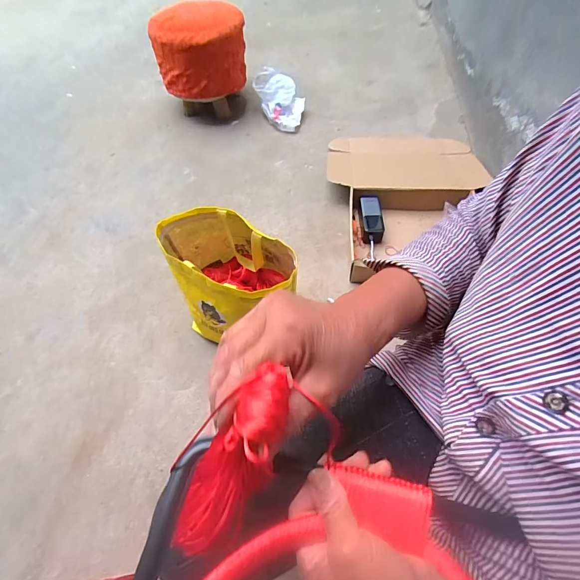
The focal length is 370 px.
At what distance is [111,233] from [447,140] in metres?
1.056

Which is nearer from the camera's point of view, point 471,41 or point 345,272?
point 345,272

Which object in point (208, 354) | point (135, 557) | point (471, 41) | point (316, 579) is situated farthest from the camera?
point (471, 41)

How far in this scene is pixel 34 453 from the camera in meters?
0.747

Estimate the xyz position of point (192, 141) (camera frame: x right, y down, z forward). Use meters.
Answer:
(-0.321, -0.491, 1.207)

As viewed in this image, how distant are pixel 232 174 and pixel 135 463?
82.8cm

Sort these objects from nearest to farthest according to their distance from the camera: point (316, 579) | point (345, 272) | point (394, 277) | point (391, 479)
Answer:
point (316, 579), point (391, 479), point (394, 277), point (345, 272)

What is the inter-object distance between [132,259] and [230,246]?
0.329 metres

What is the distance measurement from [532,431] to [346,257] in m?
0.742

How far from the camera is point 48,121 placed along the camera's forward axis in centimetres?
129.7

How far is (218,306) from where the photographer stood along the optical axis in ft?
2.331

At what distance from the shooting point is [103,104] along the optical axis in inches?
57.93

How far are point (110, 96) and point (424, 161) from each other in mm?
1226

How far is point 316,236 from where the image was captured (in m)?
1.013

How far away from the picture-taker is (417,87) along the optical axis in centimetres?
130.2

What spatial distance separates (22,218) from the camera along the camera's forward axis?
1.072 m

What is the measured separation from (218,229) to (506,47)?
87.4 centimetres

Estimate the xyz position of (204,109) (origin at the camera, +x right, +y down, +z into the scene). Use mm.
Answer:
(-303, -638, 1293)

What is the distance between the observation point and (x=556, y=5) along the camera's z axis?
0.746 metres

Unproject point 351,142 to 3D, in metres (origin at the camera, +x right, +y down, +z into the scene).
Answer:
(0.199, -0.480, 1.190)

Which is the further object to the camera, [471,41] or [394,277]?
[471,41]

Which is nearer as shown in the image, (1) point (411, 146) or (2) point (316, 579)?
(2) point (316, 579)

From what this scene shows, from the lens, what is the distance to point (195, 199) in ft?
3.597
